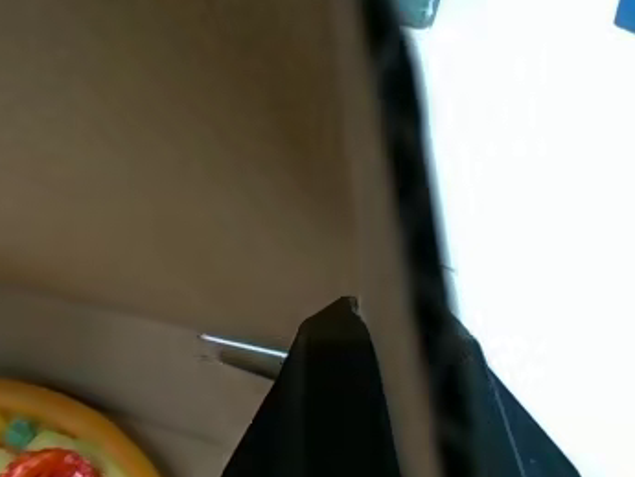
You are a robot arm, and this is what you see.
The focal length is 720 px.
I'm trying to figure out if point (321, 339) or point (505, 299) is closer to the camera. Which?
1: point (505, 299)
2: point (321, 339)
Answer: 2
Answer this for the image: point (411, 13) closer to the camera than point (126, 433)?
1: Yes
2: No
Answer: 2
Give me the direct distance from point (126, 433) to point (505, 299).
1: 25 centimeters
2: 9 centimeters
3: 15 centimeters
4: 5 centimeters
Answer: 3
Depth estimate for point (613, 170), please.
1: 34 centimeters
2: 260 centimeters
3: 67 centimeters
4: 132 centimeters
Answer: 1
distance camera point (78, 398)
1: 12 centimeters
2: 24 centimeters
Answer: 2
